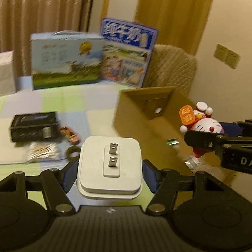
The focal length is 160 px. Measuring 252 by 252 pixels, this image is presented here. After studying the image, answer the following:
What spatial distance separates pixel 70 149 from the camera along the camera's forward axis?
1.209 feet

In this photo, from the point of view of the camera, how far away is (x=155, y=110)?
1.772 feet

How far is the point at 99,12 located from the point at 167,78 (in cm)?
71.1

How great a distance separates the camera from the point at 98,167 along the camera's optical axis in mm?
132

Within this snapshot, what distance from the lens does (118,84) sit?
2.288 ft

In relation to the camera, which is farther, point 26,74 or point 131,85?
point 26,74

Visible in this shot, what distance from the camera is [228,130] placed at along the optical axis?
0.182 metres

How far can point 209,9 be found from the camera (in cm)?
69.9

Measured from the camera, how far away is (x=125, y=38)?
22.53 inches

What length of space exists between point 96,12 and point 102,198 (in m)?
1.316

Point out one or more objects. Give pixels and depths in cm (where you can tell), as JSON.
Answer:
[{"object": "white power adapter", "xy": [109, 167], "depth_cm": 13.1}, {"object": "brown hair tie", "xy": [71, 152]}, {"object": "toy car", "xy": [70, 134], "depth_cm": 39.8}, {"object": "black box", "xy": [32, 126], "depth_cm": 32.9}]

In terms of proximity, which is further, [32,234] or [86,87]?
[86,87]

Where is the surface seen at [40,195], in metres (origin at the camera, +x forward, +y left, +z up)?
(0.273, 0.173, -0.146)

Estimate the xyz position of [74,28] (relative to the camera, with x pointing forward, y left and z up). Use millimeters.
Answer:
(1150, 431, 857)

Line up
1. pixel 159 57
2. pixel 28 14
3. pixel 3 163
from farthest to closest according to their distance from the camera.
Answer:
1. pixel 28 14
2. pixel 159 57
3. pixel 3 163

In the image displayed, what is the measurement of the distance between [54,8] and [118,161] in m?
1.450

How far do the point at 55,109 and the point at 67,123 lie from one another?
0.255ft

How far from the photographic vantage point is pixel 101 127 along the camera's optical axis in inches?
18.57
